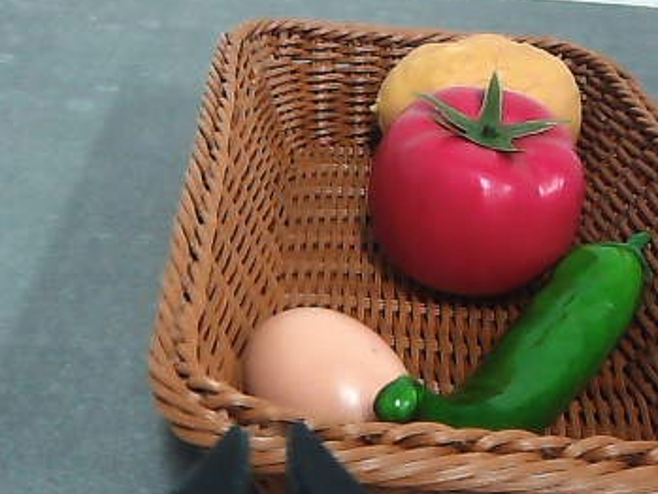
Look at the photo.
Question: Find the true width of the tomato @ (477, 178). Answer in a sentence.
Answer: Edge to edge, the tomato @ (477, 178) spans 0.079m.

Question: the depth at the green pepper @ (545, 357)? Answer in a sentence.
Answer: The range from the camera to the green pepper @ (545, 357) is 0.273m.

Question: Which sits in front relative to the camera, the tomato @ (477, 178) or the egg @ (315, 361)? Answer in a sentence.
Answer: Looking at the tomato @ (477, 178) and the egg @ (315, 361), what sits nearer the lens is the egg.

